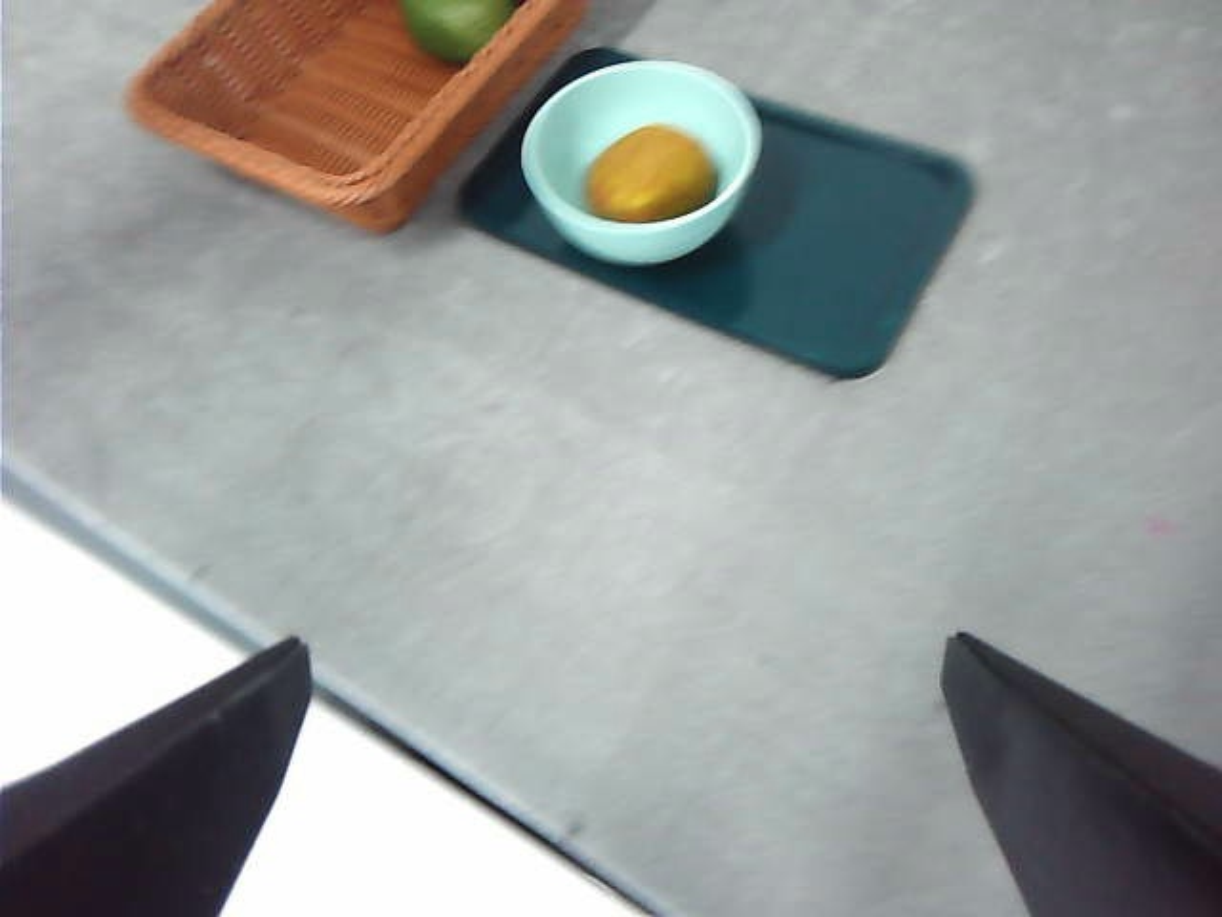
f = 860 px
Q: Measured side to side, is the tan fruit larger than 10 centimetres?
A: no
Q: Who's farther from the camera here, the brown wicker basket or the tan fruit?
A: brown wicker basket
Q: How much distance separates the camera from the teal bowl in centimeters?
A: 45
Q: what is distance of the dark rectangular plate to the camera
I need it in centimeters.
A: 48
